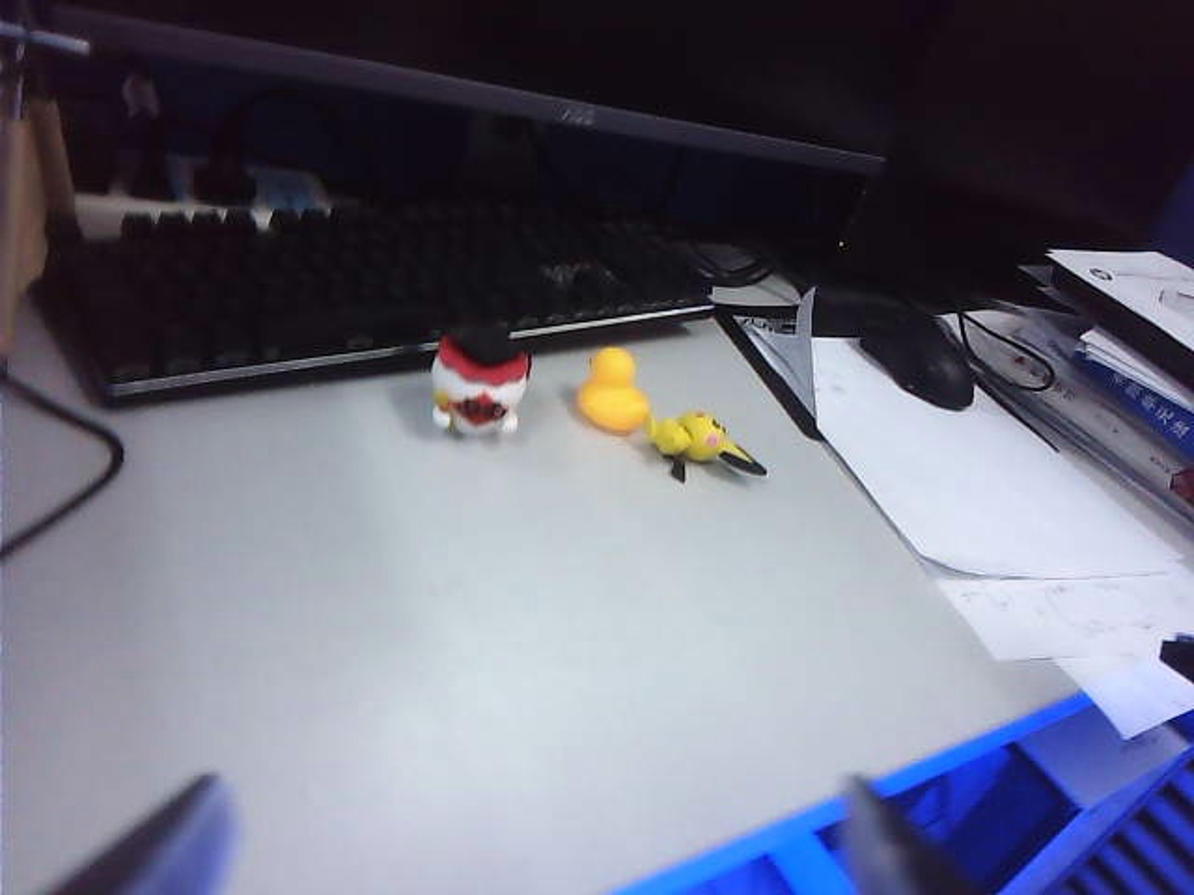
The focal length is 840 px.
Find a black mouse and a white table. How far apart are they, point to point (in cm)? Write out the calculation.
Black mouse: at (918, 357), depth: about 70.1 cm
White table: at (469, 636), depth: about 36.8 cm
Gap in the image plane: about 35.3 cm
Depth gap = 70.1 - 36.8 = 33.3 cm
Total distance = sqrt(gap in the image plane^2 + depth gap^2) = sqrt(35.3^2 + 33.3^2) = 48.5 cm
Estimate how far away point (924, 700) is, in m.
0.414
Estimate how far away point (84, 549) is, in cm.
35.0
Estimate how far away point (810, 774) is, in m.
0.359
